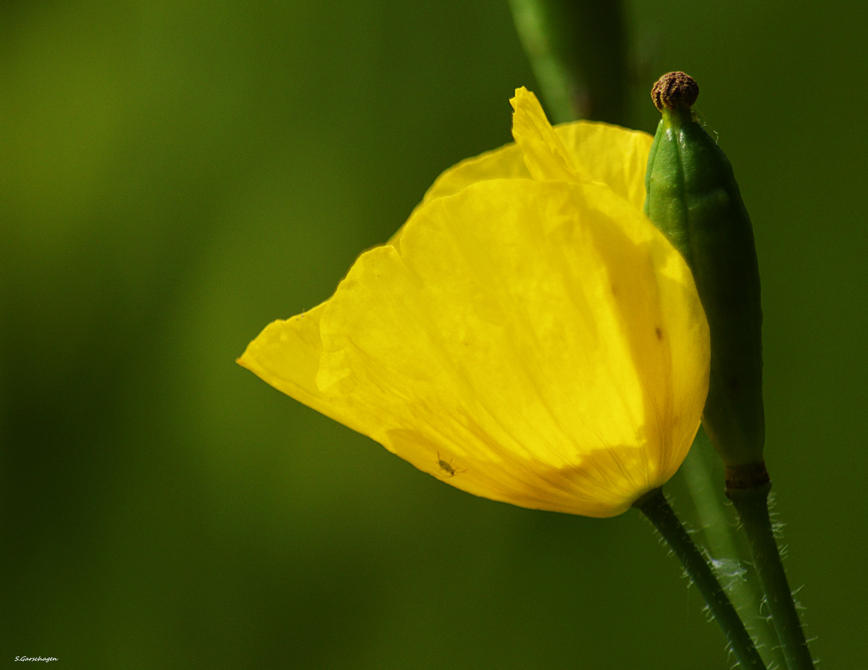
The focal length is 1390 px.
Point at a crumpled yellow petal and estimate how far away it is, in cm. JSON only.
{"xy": [513, 345], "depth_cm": 10.6}
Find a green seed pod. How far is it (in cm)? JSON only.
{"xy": [715, 267], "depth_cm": 10.0}
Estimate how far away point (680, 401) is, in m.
0.105
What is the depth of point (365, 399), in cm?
10.9
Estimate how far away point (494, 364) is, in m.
0.106
